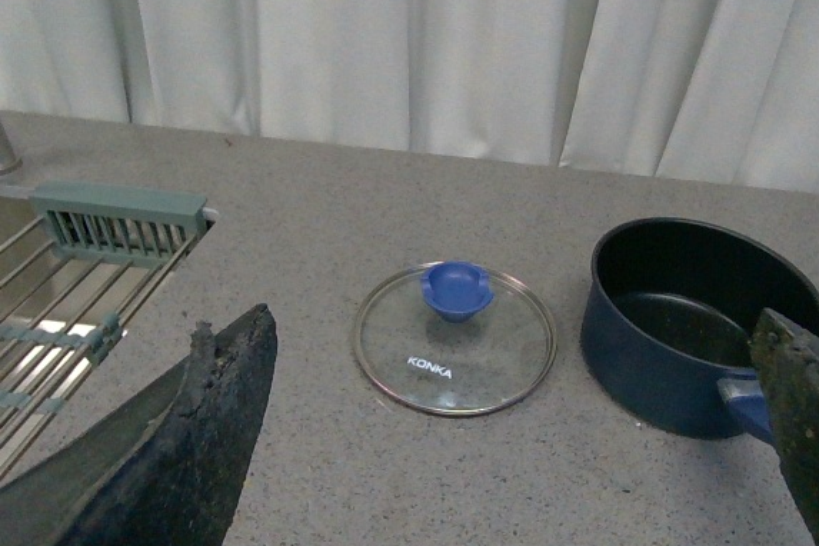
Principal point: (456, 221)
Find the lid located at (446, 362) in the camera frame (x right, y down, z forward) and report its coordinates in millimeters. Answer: -8, 111, 454
